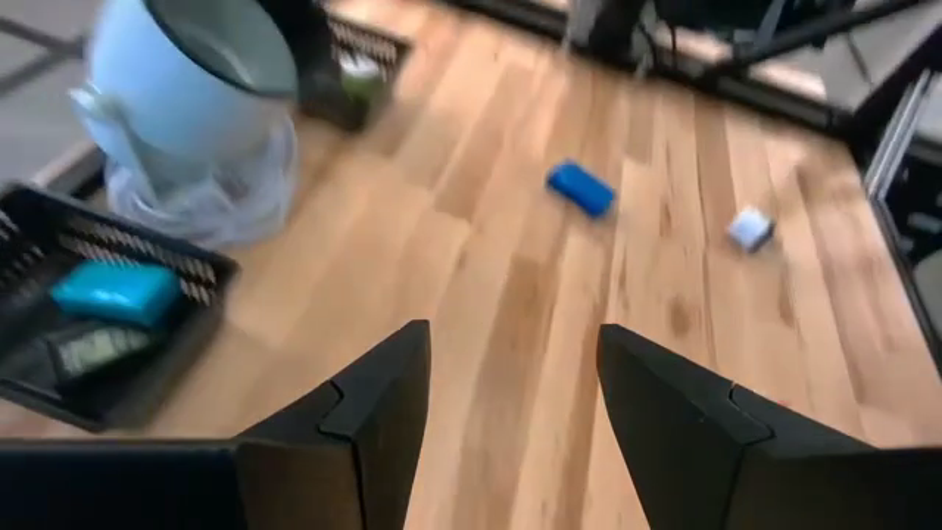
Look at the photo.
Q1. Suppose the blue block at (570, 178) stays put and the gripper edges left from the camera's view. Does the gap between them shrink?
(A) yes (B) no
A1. B

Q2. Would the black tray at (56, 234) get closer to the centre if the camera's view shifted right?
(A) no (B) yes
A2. A

